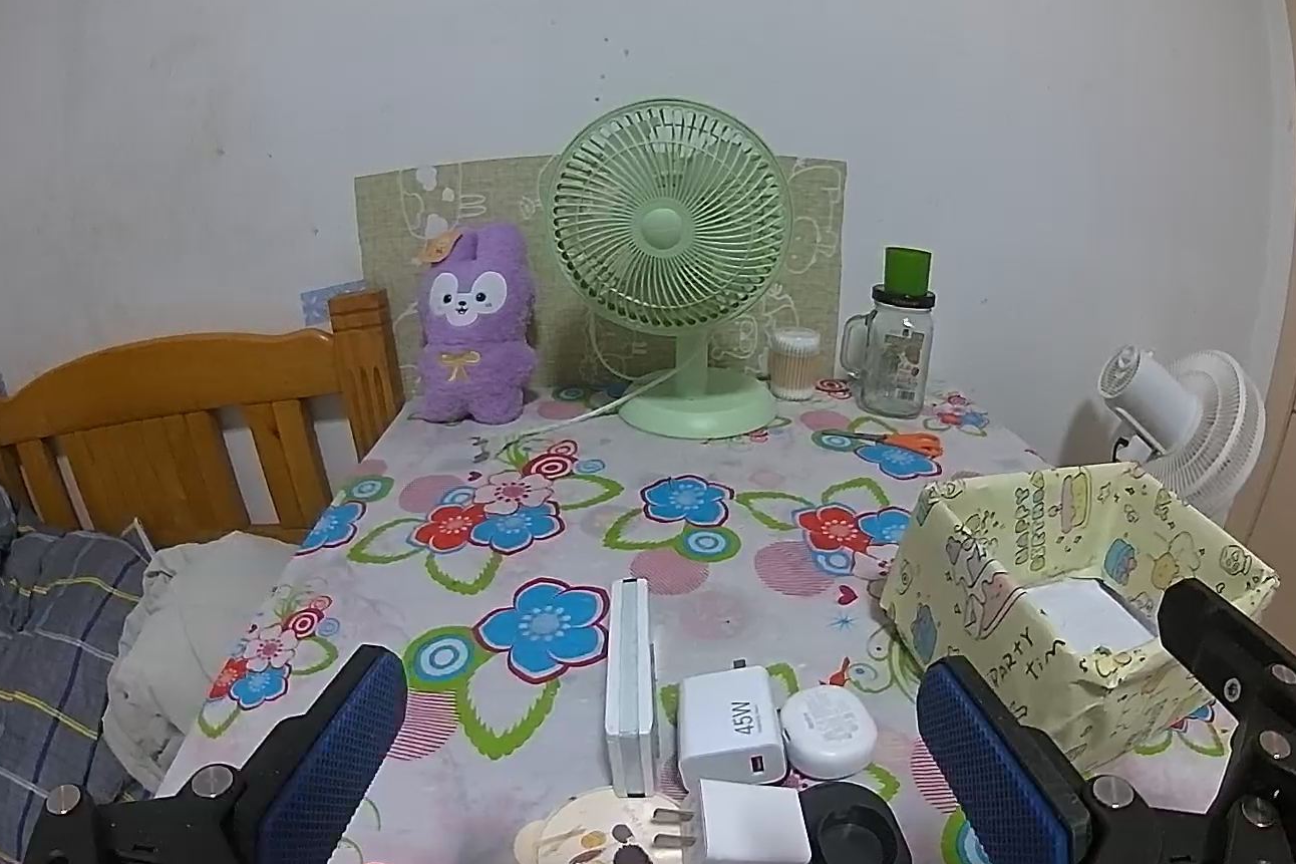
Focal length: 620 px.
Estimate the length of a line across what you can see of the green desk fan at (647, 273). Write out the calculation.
True size ≈ 18.9 cm
Opposite edges: (572, 284), (782, 256)
Apparent size = √((782 - 572)² + (284 - 256)²) = 212 px
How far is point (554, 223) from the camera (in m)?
0.517
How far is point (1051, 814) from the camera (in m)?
0.060
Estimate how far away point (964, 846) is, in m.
0.218
